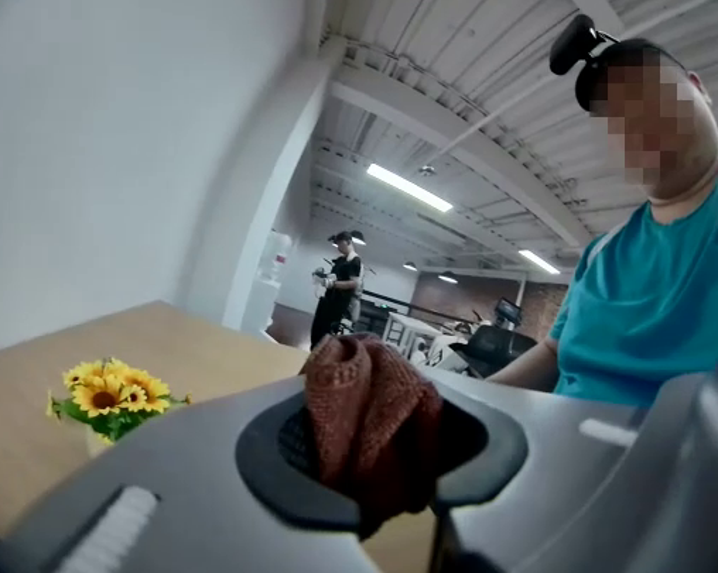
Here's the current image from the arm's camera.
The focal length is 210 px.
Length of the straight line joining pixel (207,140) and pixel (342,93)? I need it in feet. 4.3 feet
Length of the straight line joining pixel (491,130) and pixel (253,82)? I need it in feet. 6.8 feet
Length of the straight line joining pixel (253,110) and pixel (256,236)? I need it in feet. 2.6 feet
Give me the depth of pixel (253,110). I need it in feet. 3.1 feet
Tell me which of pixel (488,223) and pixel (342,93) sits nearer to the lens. Pixel (342,93)
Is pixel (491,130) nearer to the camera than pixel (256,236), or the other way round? Pixel (256,236)
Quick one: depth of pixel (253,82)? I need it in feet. 2.5 feet
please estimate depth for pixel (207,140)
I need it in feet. 2.3 feet
